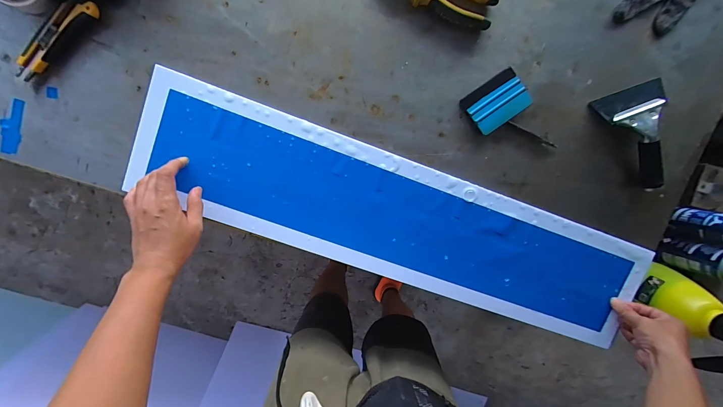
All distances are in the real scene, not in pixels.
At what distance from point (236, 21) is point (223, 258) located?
1031 millimetres

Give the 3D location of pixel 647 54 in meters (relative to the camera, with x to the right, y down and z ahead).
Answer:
(0.463, -0.241, 0.492)

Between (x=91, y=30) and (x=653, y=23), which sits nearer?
(x=91, y=30)

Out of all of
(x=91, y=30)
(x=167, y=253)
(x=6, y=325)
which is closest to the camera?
(x=167, y=253)

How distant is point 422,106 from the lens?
0.490m

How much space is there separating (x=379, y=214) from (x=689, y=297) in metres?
0.642

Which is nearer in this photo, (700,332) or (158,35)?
(158,35)

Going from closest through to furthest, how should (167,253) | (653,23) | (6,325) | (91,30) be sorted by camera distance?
(167,253)
(91,30)
(653,23)
(6,325)

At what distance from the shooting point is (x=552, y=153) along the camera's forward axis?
0.508m

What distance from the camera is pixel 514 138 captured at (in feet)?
1.646

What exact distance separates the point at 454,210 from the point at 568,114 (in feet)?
0.808

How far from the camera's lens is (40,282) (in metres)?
1.222

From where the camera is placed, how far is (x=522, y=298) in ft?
1.810

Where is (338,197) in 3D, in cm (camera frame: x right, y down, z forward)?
(-3.9, -1.0, 50.0)

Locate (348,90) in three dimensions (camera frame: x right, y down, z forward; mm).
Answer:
(-20, -178, 481)

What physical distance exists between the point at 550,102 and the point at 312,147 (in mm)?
402

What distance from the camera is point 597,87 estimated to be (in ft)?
1.628

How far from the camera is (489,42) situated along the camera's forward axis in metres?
0.487

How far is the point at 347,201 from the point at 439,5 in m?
0.329

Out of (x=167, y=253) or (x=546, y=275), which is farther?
(x=546, y=275)

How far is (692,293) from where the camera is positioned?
1.949 feet

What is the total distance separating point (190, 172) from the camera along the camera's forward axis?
47.6 cm

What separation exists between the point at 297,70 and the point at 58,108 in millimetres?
361
